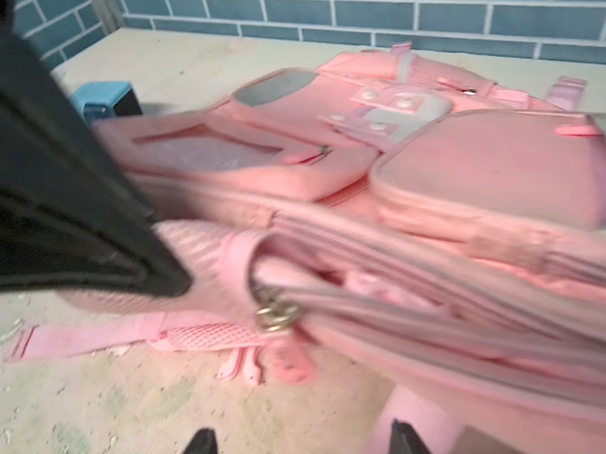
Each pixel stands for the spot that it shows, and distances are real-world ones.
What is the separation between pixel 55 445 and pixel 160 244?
211 mm

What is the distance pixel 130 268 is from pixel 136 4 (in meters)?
0.81

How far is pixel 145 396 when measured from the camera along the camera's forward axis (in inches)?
10.30

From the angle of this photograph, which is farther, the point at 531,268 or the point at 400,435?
the point at 531,268

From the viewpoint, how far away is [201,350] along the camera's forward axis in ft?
0.91

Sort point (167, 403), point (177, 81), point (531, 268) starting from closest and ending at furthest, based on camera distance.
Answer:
point (531, 268) < point (167, 403) < point (177, 81)

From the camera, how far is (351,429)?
23.3cm

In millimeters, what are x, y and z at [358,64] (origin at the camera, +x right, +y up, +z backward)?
(59, 160, -415)

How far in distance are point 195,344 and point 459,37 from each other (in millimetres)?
493

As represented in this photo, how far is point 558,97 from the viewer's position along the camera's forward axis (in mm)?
422

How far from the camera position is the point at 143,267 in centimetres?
12.3

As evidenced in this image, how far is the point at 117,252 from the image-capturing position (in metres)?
0.12

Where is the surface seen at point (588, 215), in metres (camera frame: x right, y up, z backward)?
(0.097, 0.004, -0.137)

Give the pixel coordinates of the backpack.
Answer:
(517,168)

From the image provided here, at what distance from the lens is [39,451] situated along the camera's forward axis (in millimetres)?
248

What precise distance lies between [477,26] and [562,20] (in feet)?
0.30

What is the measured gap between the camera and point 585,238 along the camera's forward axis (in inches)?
5.14

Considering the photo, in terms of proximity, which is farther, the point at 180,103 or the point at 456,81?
the point at 180,103
